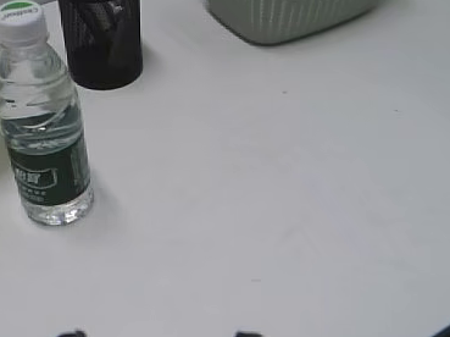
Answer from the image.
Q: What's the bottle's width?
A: 2.2 inches.
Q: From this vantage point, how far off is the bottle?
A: 16.0 inches.
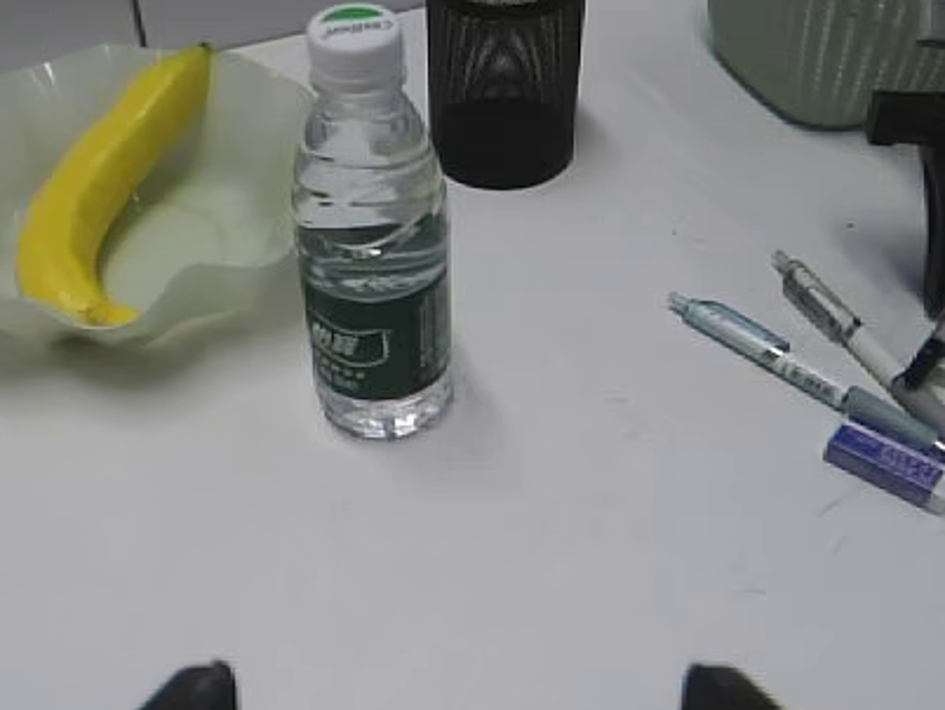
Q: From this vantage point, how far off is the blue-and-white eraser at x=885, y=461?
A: 17.9 inches.
